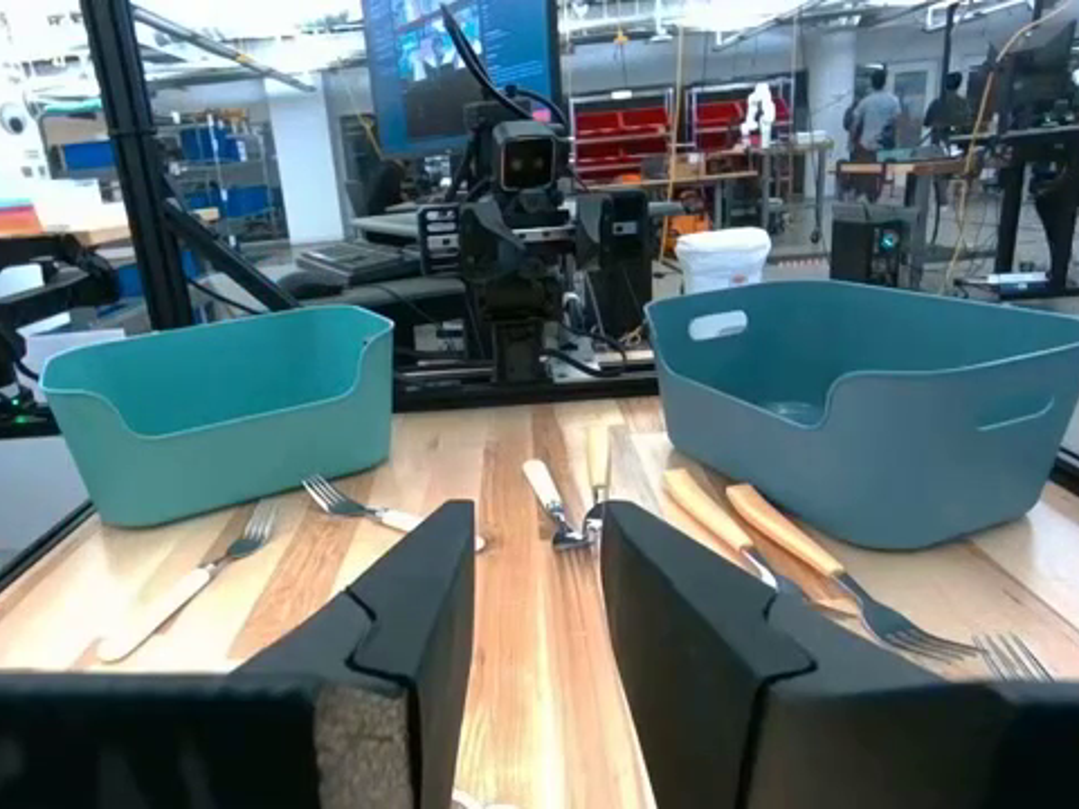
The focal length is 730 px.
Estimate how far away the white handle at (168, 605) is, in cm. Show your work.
Actual size ~ 9.2 cm
Edges: (101, 659), (212, 571)
Size in the image = sqrt((212 - 101)**2 + (659 - 571)**2) = 142 px
Distance from the camera = focal length * actual size / size in the image = 730 * 9.2 / 142 = 47.3 cm
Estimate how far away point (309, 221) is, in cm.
447.9
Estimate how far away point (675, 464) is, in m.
0.595
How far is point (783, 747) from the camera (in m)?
0.056
